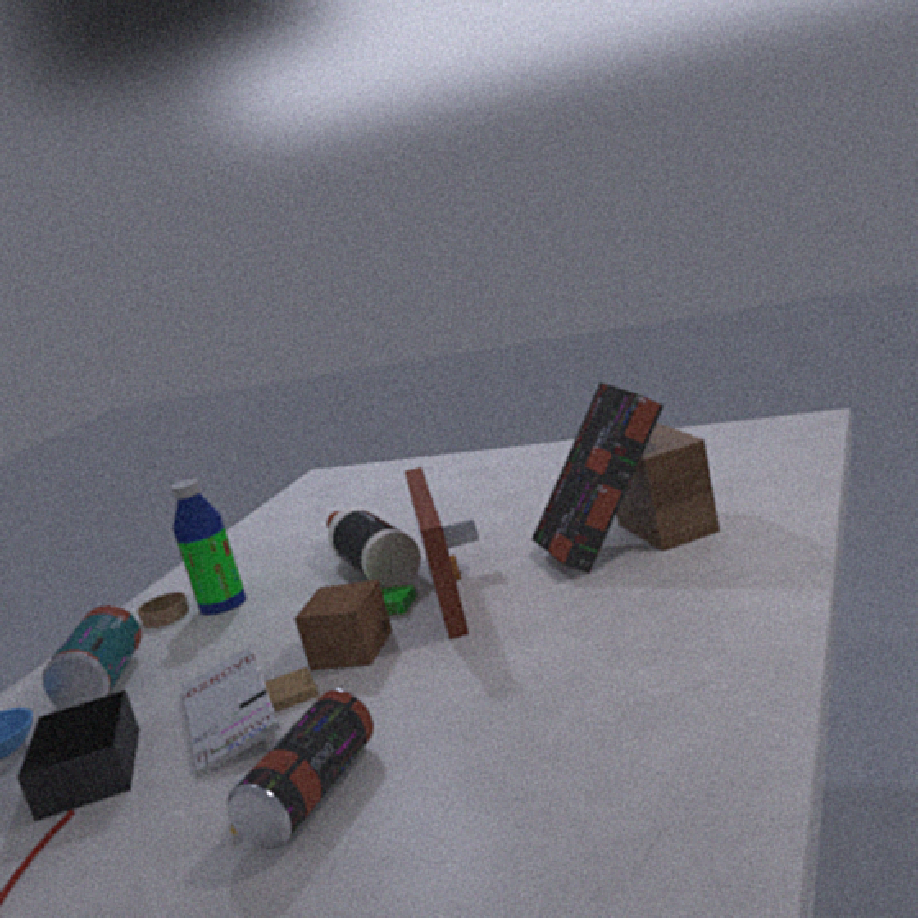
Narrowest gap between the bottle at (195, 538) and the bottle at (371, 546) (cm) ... 11.1
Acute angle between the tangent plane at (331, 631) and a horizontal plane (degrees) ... 90
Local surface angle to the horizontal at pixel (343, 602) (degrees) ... 0
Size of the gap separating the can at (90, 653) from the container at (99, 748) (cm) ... 6.5
